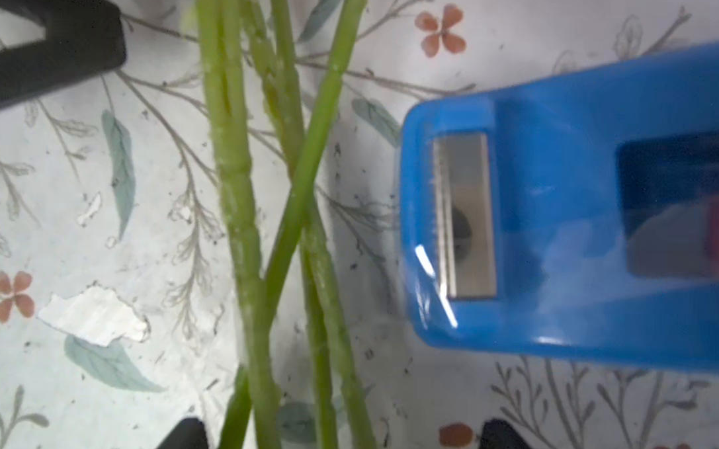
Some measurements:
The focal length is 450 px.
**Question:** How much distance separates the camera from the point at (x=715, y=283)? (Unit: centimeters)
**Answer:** 7.5

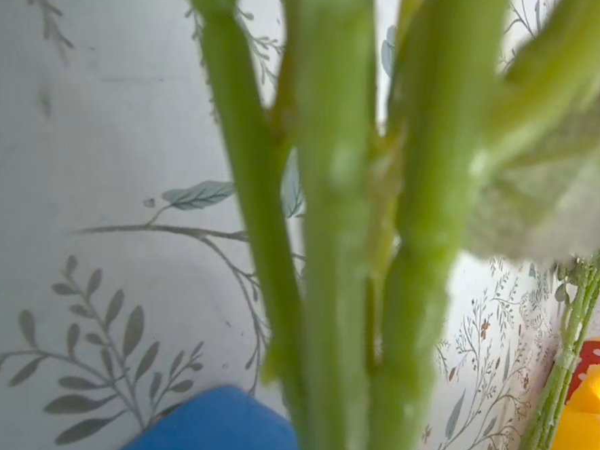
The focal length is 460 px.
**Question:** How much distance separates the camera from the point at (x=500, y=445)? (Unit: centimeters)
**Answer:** 35.0

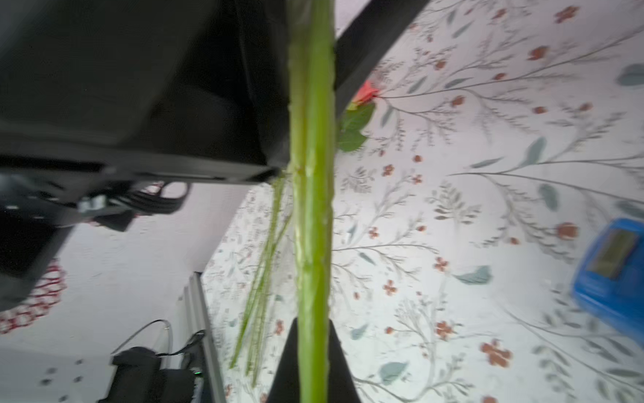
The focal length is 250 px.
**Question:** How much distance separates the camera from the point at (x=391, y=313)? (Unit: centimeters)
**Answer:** 24.5

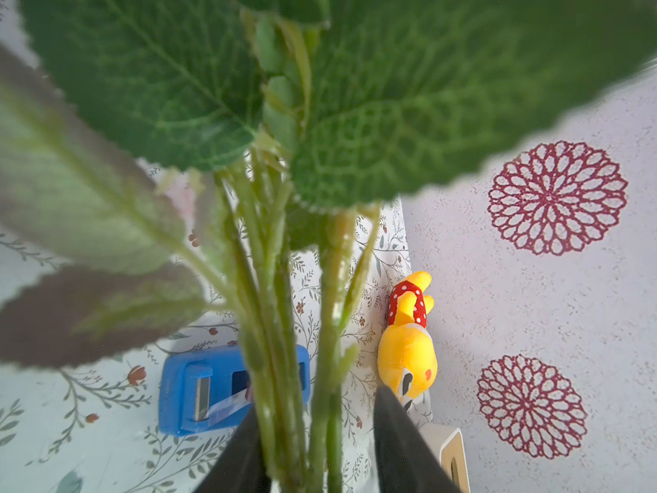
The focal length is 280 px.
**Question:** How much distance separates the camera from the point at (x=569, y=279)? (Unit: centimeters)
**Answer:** 49.3

